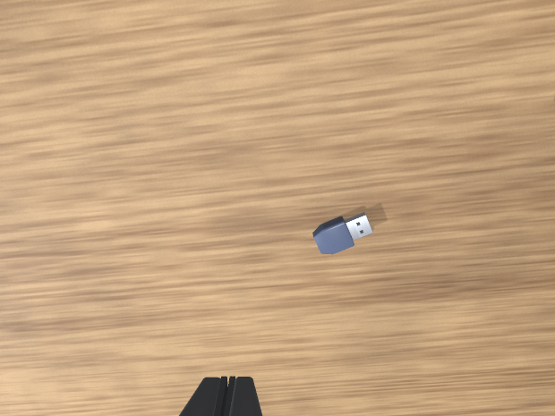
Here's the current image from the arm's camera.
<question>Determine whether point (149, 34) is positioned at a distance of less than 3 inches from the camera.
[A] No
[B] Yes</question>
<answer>A</answer>
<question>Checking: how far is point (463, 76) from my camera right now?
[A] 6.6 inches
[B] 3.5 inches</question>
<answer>A</answer>
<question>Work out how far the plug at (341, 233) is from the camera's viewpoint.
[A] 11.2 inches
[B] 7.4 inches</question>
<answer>B</answer>
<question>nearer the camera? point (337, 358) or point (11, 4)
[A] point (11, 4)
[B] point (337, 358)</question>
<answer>A</answer>
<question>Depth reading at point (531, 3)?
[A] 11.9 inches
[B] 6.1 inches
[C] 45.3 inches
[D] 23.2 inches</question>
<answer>B</answer>
